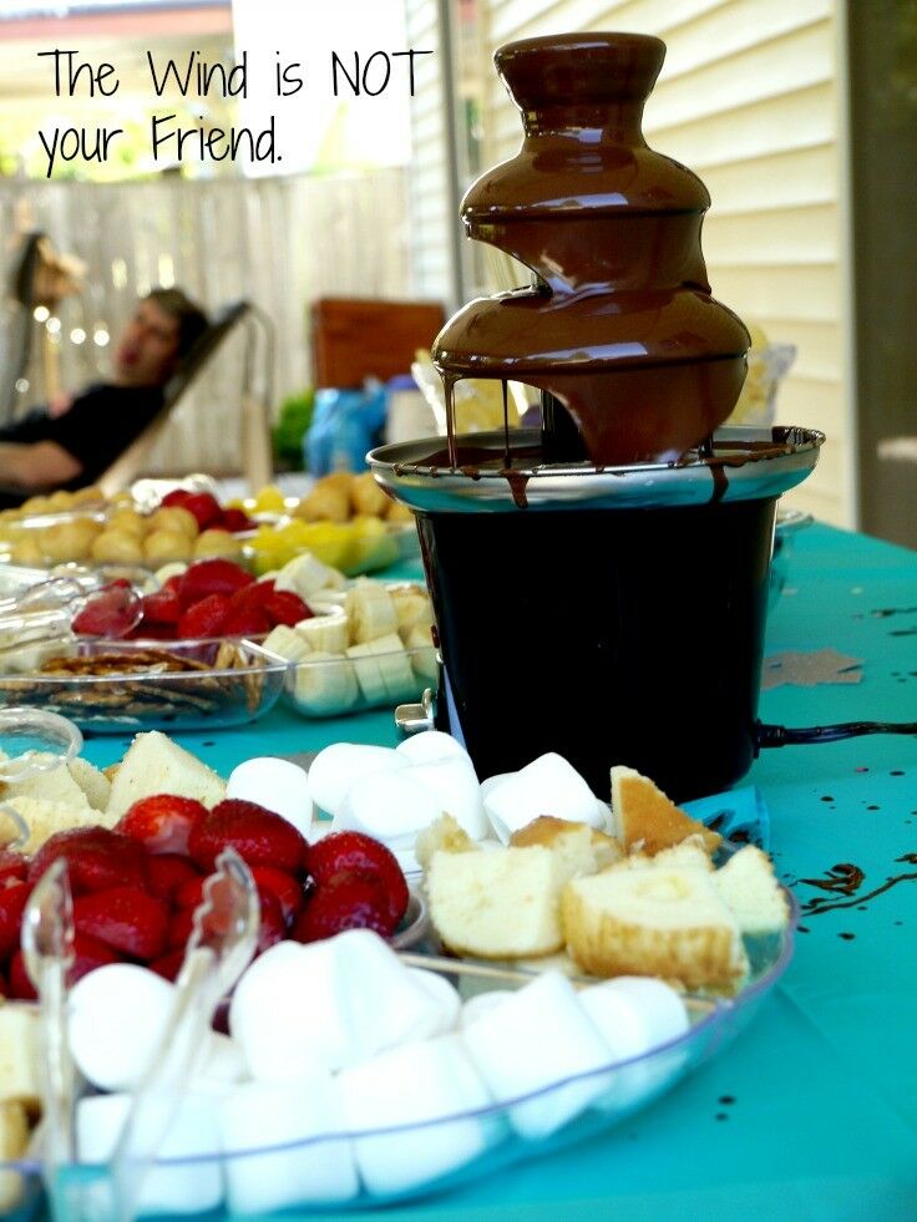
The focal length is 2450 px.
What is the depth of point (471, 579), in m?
0.998
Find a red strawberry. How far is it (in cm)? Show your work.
Pixel: (94, 860)
Endpoints: (35, 855), (146, 865)
Size in the image = sqrt((146 - 35)^2 + (865 - 855)^2) = 111 px
Actual size ≈ 3.7 cm
Depth = focal length * actual size / size in the image = 2450 * 3.7 / 111 = 81.7 cm
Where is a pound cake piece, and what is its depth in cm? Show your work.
Pixel: (653, 926)
Endpoints: (561, 906), (743, 948)
Size in the image = sqrt((743 - 561)^2 + (948 - 906)^2) = 187 px
Actual size ≈ 5.9 cm
Depth = focal length * actual size / size in the image = 2450 * 5.9 / 187 = 77.3 cm
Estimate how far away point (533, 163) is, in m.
1.007
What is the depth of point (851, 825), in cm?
100.6
